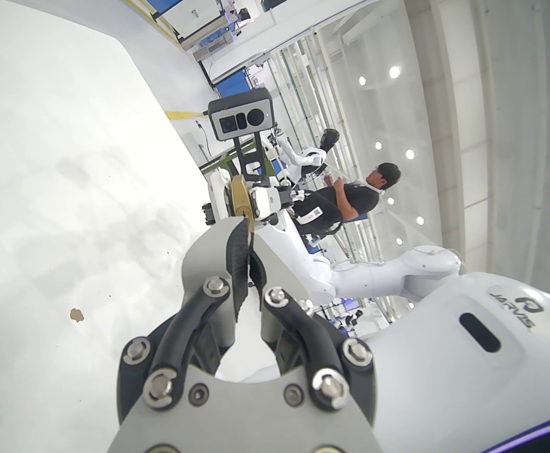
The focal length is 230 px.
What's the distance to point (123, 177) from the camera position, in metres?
0.332
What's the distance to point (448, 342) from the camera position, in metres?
0.343
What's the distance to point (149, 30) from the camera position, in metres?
2.860
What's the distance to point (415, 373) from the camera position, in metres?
0.337
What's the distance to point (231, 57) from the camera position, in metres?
4.602
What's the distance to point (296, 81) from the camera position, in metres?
5.278
